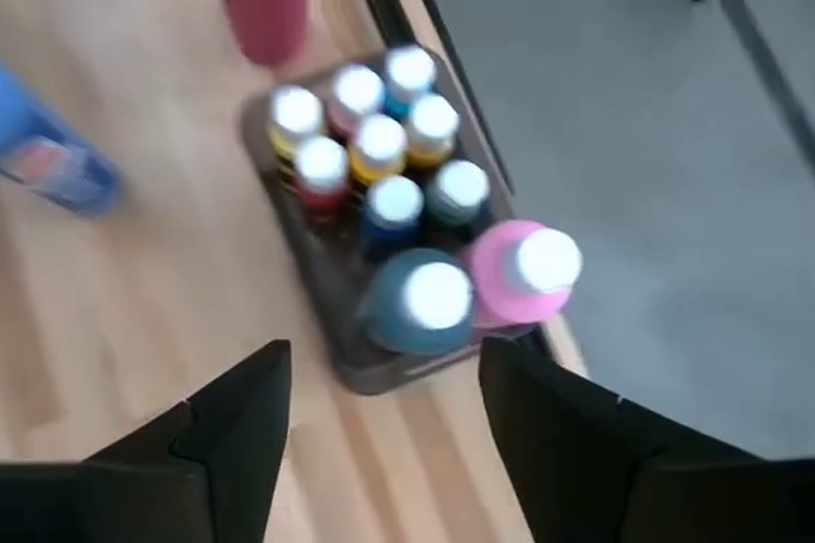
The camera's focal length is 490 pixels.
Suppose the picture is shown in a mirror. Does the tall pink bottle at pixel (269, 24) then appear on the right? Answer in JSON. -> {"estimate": "yes"}
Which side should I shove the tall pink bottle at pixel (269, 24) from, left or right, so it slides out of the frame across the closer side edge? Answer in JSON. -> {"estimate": "right"}
